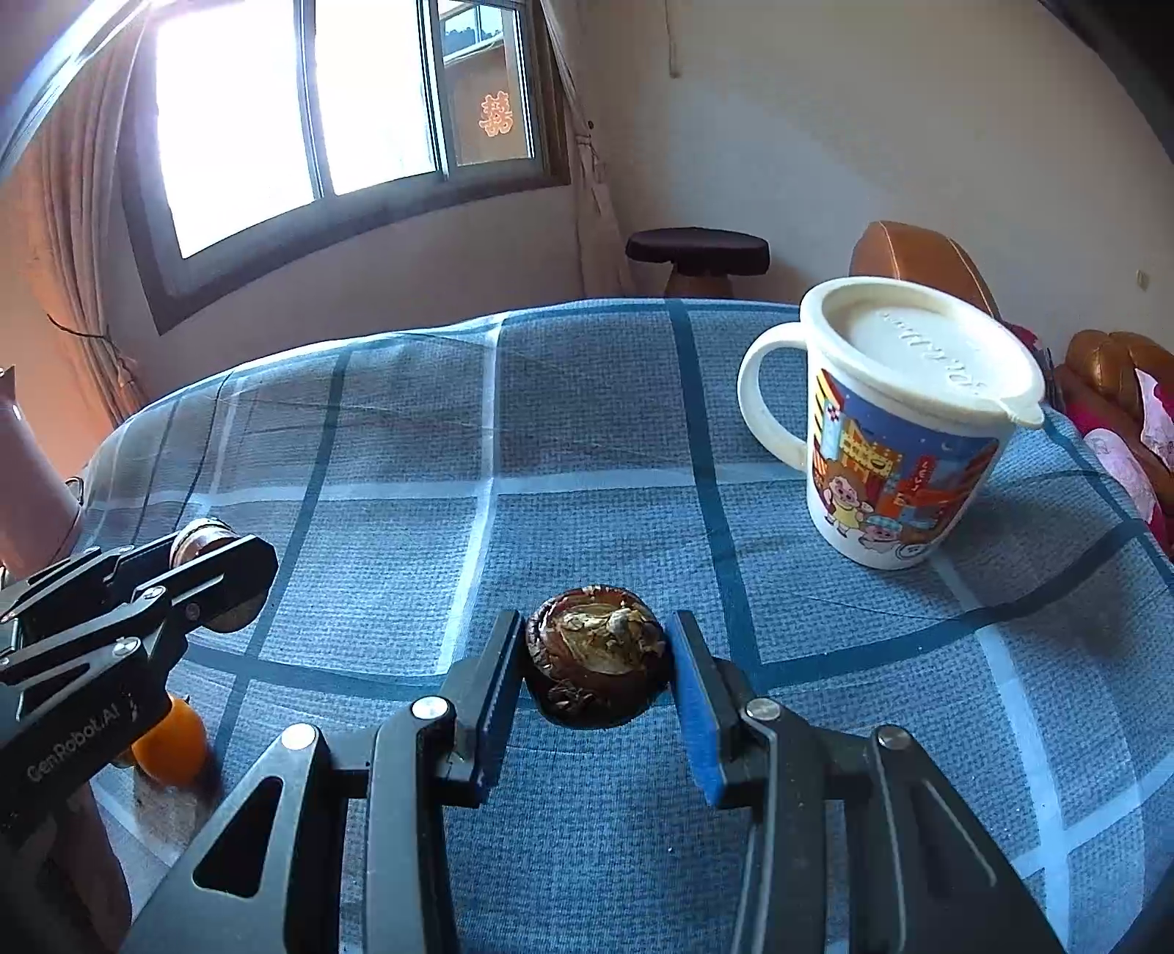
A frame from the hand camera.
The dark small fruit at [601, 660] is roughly 3.5cm across.
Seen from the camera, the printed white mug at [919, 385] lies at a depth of 10.2cm.
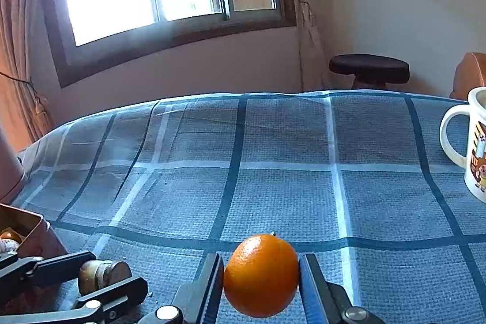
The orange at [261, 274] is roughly 3.3cm across.
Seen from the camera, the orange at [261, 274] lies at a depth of 11.1cm.
